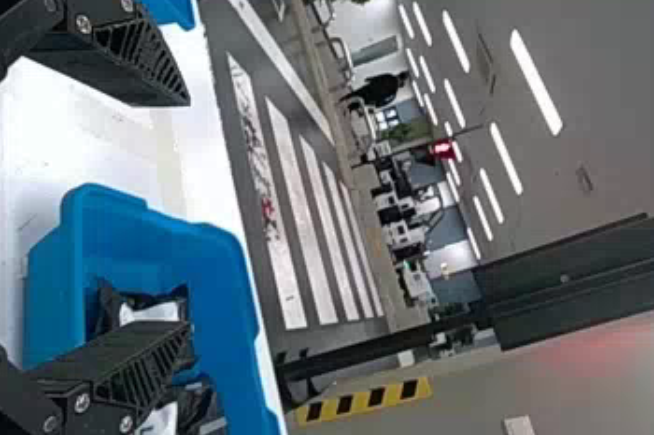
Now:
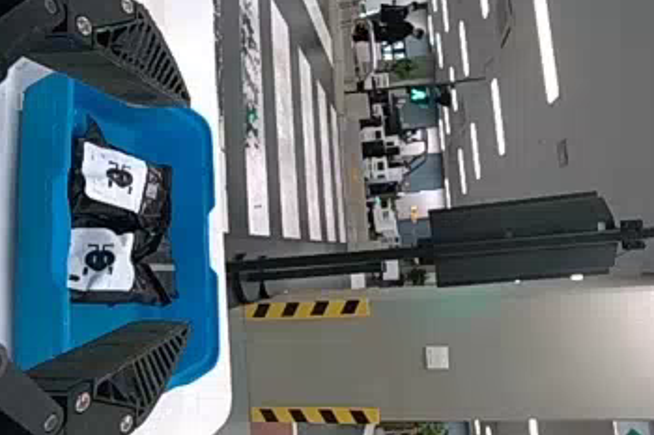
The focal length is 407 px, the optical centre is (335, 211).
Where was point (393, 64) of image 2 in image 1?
[390, 131]
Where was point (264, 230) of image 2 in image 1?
[300, 322]
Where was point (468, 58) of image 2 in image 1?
[460, 111]
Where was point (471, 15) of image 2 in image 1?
[454, 72]
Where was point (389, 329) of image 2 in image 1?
[458, 407]
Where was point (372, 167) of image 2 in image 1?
[393, 232]
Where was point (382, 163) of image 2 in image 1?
[401, 227]
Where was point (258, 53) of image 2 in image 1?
[263, 148]
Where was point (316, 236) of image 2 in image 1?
[353, 315]
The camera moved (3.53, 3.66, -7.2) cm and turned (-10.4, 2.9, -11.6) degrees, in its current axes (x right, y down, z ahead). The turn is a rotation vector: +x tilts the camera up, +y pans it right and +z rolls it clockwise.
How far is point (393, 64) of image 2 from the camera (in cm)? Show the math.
Same point in image 1: (390, 131)
Lens distortion: small
With the camera's turn undone = (390, 131) rotated by (10.4, -2.9, 11.6) degrees = (395, 63)
Parallax in x = 395 - 393 = 2 px, too small to triangulate
Depth by eye ≈ 734.3 cm
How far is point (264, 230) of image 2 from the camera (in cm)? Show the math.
Same point in image 1: (300, 322)
Lens distortion: small
With the camera's turn undone = (300, 322) rotated by (10.4, -2.9, 11.6) degrees = (267, 235)
Parallax in y = 235 - 230 = 5 px, too small to triangulate
Depth by eye ≈ 306.1 cm
